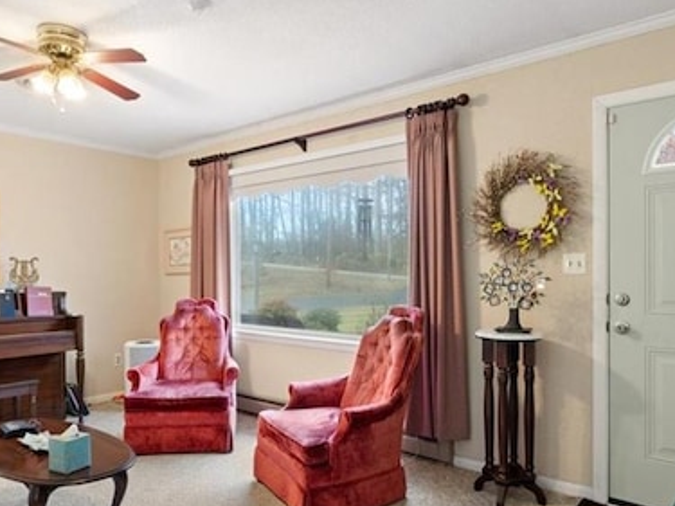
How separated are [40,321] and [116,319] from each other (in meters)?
1.13

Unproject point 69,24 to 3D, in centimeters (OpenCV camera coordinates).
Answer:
(-134, -113, 287)

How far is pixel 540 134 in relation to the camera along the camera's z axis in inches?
131

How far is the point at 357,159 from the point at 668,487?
109 inches

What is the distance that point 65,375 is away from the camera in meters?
4.84

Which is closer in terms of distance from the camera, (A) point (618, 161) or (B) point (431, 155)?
(A) point (618, 161)

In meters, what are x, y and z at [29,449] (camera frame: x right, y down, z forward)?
(-1.44, 0.92, 2.55)

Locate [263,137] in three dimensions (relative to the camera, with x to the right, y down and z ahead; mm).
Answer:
(-630, -964, 4874)

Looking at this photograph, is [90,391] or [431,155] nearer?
[431,155]

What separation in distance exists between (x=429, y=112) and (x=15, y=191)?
3558mm

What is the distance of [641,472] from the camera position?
2.94 m

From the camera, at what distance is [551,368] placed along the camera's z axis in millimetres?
3228

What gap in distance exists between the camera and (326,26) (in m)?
3.01

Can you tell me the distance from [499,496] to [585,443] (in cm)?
57

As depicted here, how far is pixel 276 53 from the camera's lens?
132 inches

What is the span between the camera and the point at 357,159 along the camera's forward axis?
4.22 m

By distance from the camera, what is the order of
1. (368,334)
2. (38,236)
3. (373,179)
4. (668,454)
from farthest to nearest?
(38,236), (373,179), (368,334), (668,454)

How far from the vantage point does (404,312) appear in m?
3.44

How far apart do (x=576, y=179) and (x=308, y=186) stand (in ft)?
6.88

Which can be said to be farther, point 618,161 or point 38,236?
point 38,236

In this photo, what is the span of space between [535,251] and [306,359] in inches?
80.2

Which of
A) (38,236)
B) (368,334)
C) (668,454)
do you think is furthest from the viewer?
(38,236)

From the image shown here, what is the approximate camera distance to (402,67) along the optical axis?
11.8 feet
